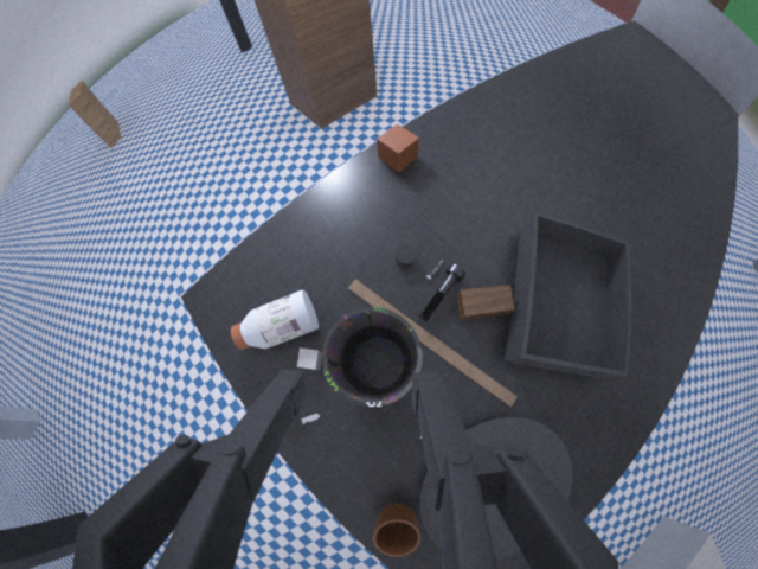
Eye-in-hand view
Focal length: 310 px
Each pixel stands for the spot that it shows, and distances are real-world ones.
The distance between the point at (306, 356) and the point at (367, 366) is 0.07 metres.
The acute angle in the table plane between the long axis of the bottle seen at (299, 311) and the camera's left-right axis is 21 degrees.
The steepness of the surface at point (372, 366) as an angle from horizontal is 0 degrees.
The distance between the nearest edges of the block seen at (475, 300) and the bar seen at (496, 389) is 0.03 metres.
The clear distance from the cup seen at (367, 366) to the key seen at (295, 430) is 0.06 metres.
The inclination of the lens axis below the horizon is 73 degrees.
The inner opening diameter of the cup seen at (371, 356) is 0.08 metres.
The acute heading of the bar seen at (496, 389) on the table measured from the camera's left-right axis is 38 degrees.
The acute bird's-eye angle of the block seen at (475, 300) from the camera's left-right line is 5 degrees.
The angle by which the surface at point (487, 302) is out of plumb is 90 degrees.
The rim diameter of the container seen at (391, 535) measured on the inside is 0.04 metres.
